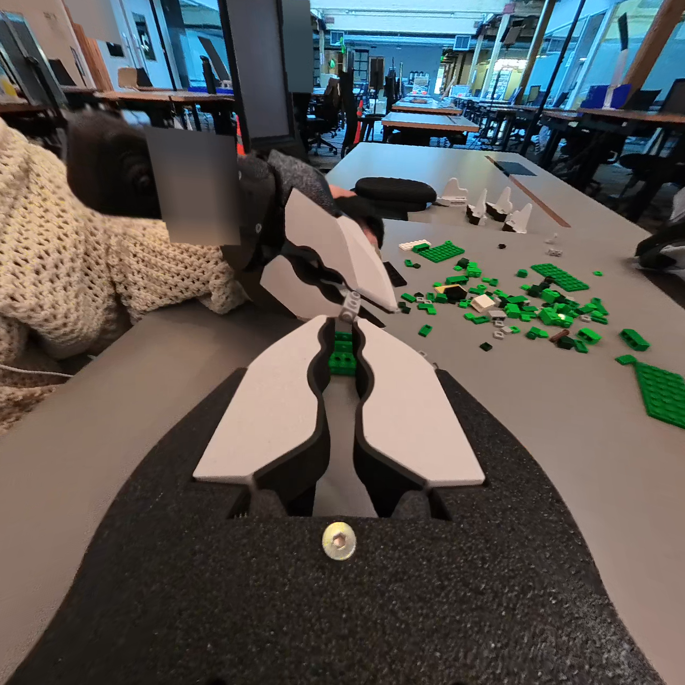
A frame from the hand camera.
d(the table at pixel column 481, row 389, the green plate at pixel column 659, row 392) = 14 centimeters
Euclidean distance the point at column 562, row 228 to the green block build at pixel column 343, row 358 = 64 centimeters
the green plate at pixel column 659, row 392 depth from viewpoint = 23 centimeters
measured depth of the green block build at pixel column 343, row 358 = 23 centimeters
